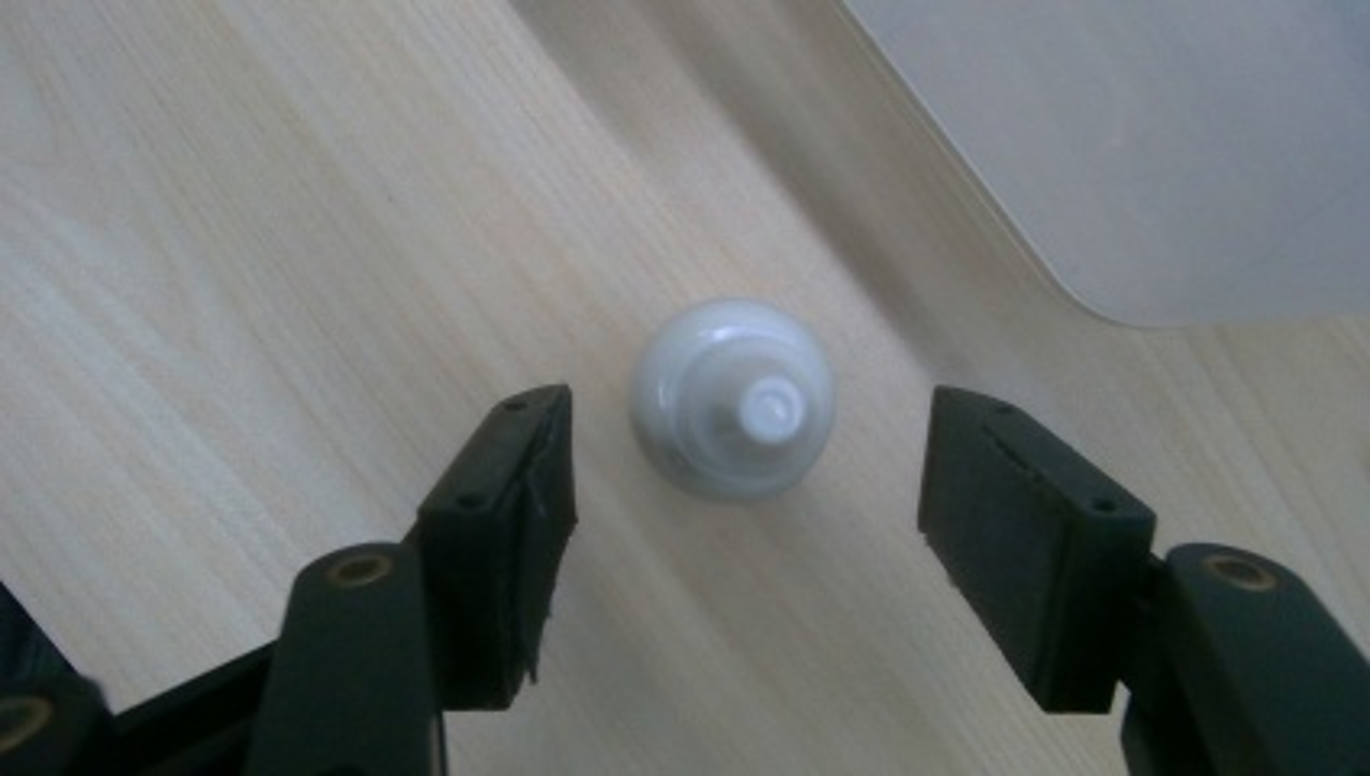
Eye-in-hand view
Edge to edge, the small white bottle spans 4 cm.
